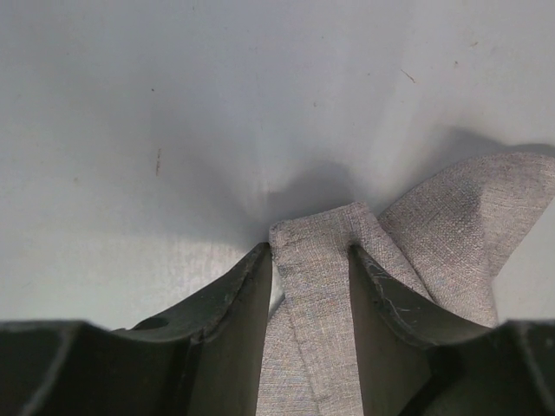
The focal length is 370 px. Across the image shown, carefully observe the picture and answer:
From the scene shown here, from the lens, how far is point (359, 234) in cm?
14.6

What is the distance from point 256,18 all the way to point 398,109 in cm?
5.9

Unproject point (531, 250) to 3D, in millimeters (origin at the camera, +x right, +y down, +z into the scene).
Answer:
(139, 24, 191)

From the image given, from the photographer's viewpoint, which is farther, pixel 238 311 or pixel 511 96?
pixel 511 96

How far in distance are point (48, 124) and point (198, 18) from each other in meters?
0.052

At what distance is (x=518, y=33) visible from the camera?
126 mm

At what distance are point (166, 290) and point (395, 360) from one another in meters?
0.109

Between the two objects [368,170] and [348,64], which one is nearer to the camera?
[348,64]

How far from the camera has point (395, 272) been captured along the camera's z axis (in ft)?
0.500

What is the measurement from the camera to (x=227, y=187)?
13.4cm

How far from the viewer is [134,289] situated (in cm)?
14.8

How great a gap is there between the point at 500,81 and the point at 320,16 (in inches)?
3.02

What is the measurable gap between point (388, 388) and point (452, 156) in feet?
0.358

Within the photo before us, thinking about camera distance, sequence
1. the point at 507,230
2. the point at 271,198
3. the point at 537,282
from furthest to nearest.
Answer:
the point at 537,282
the point at 507,230
the point at 271,198

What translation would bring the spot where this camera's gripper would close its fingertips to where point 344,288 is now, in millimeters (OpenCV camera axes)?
(17, 17, 11)

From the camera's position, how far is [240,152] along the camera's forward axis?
0.128 metres

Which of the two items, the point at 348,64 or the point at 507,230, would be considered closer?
the point at 348,64

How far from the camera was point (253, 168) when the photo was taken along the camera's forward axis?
132mm

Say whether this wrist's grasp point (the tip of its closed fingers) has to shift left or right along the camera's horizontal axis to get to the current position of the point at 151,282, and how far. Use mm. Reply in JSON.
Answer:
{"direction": "left", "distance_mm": 61}

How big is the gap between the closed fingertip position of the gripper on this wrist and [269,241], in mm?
16

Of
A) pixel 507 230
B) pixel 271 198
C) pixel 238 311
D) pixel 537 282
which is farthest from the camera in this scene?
pixel 537 282

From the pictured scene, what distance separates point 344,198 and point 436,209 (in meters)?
0.038

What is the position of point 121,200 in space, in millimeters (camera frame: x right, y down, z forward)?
(-51, -2, 129)

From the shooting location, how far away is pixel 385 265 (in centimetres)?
15.1

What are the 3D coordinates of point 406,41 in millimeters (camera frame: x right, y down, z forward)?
(43, -55, 120)

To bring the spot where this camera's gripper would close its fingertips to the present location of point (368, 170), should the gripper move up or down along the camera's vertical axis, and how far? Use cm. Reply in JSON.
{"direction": "up", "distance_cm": 3.3}

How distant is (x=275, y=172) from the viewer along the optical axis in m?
0.135
